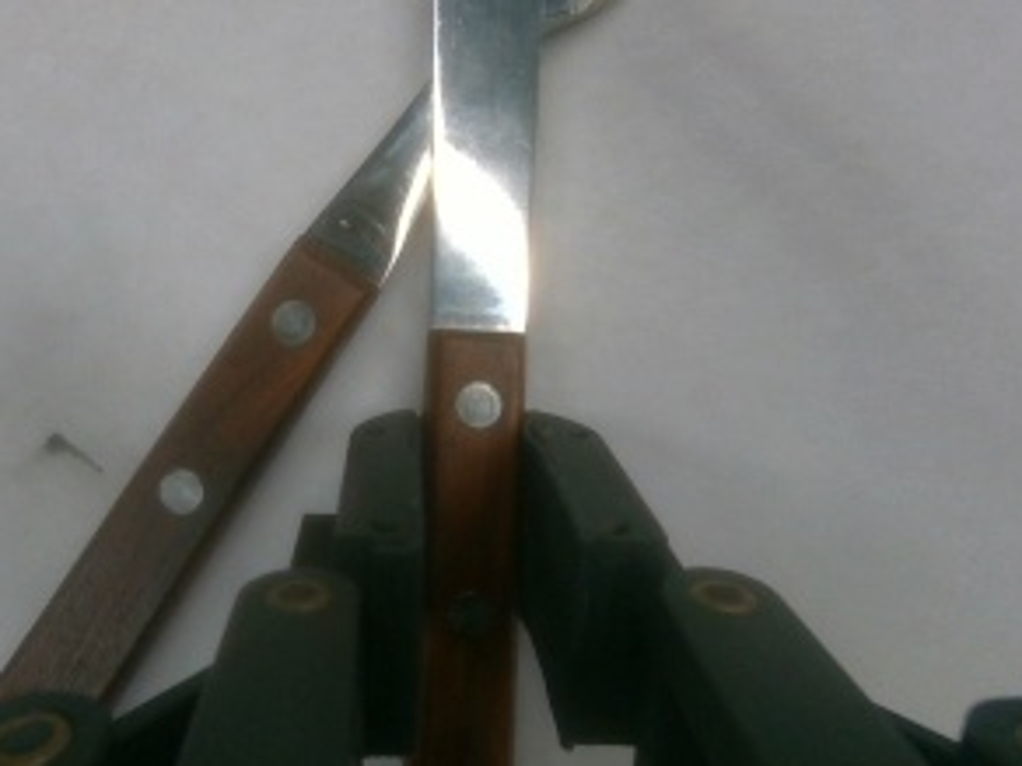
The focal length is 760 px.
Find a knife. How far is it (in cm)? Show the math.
Pixel: (467, 435)
Opposite edges: (424, 417), (519, 421)
Size in the image = sqrt((519 - 424)^2 + (421 - 417)^2) = 95 px
Actual size ≈ 1.1 cm
Depth = focal length * actual size / size in the image = 760 * 1.1 / 95 = 8.8 cm
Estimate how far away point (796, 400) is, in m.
0.109
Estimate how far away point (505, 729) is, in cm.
8.8
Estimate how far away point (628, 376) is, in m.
0.110
